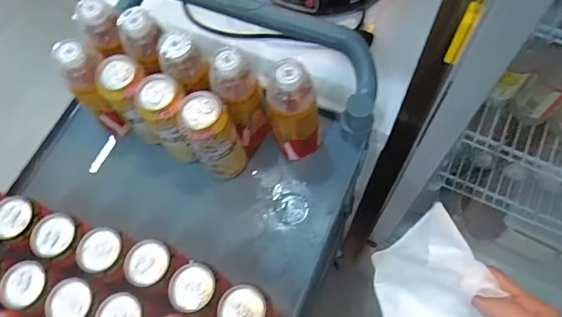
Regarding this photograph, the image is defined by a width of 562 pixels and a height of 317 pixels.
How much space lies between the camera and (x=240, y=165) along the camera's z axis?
0.688m

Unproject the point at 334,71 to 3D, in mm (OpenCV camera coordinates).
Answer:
(90, -147, 758)

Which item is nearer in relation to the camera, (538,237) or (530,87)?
(530,87)

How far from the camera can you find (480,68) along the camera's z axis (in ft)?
1.634

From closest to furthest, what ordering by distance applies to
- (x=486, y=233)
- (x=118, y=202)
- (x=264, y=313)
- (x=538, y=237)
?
(x=264, y=313) → (x=118, y=202) → (x=538, y=237) → (x=486, y=233)

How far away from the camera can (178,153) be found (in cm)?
69.1

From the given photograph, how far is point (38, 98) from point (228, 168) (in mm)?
1667

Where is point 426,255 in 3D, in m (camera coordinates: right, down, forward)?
(0.112, 0.075, 0.346)

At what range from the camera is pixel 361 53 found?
2.117 feet

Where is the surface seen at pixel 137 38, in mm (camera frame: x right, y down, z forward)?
(-196, -164, 611)

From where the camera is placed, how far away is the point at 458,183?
2.926 feet

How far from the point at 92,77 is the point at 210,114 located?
18.1cm

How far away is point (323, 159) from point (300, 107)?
12.9 cm

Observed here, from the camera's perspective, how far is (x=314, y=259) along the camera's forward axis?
0.632 meters

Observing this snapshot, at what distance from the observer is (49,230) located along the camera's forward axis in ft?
1.858

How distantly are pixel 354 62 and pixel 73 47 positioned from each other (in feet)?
1.270

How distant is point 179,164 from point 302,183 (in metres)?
0.192

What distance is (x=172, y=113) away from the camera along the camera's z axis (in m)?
0.572

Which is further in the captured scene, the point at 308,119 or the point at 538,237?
the point at 538,237

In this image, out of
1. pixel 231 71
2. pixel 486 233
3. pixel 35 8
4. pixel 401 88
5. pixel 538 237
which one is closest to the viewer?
pixel 231 71

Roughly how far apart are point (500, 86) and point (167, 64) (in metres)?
0.503

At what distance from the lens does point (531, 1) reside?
0.404m
